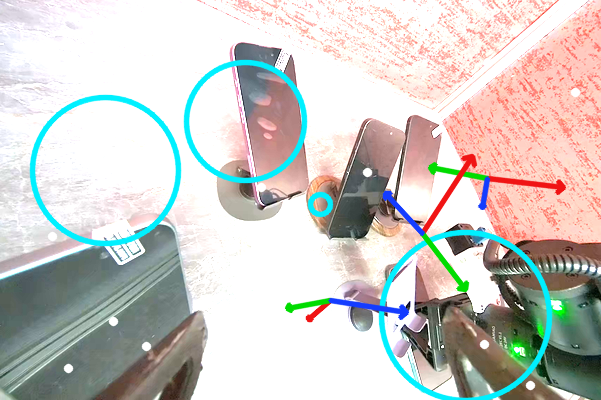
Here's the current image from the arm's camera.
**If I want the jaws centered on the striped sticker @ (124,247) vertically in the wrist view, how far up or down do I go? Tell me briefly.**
Approximately 1.8cm up.

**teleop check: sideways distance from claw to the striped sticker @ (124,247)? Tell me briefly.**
8.7cm left, more or less.

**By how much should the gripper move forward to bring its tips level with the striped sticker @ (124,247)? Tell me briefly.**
2.3cm ahead.

